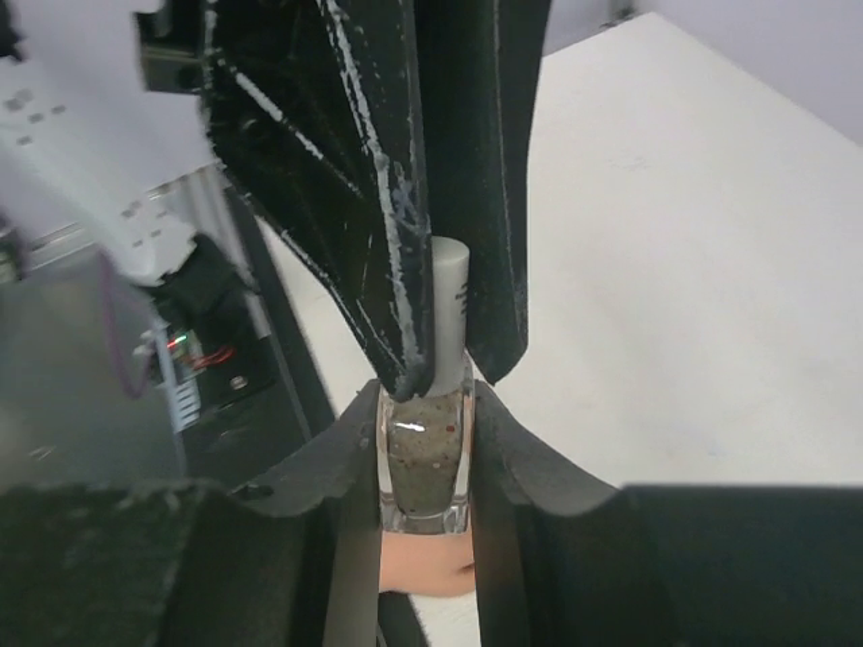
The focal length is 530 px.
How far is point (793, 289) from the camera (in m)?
0.552
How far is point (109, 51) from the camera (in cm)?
63.2
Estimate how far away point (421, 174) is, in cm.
8.3
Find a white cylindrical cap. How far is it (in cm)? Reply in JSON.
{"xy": [451, 255], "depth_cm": 9.3}
